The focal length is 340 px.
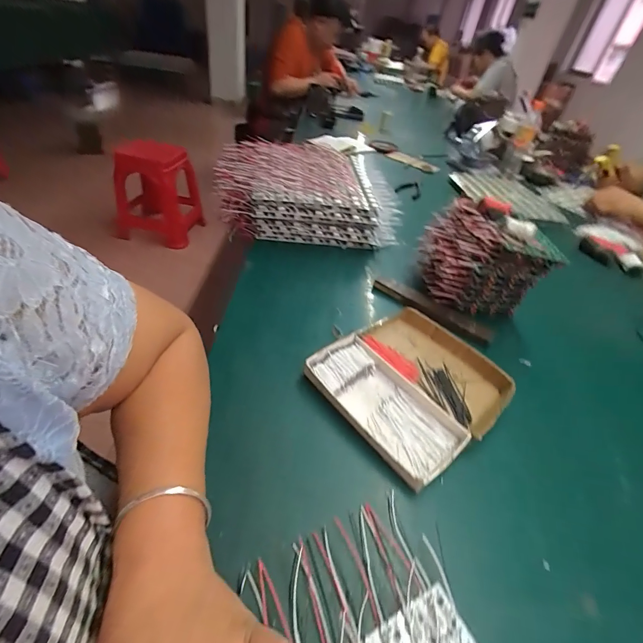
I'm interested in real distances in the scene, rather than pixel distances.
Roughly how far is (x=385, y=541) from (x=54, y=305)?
0.313 metres

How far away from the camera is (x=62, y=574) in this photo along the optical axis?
0.570 feet

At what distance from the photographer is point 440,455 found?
37.2 cm

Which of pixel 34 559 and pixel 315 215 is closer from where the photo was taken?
pixel 34 559

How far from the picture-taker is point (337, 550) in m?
0.297

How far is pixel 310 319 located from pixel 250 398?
0.153 metres

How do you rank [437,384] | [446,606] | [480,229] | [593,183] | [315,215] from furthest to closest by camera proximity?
[593,183] → [315,215] → [480,229] → [437,384] → [446,606]

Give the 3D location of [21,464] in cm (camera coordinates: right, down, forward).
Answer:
(-14.0, 6.7, 16.1)

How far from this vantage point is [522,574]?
0.303m

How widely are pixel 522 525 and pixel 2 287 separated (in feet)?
1.446

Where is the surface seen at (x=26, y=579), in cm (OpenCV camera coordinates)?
(-13.5, 11.8, 15.7)

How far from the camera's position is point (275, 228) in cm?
65.8

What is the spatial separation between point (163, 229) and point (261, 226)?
5.565 ft

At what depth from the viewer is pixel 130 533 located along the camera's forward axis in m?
0.212

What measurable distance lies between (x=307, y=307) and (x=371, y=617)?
37.4 centimetres

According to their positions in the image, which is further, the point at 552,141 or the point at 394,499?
the point at 552,141

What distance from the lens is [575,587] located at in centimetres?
30.1

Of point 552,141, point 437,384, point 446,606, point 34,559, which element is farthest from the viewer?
point 552,141

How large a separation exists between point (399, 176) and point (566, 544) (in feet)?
3.680

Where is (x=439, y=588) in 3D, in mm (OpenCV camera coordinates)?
(98, 222, 286)

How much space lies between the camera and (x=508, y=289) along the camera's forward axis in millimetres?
536

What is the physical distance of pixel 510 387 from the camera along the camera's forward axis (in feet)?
1.407

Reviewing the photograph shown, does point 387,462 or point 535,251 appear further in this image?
point 535,251
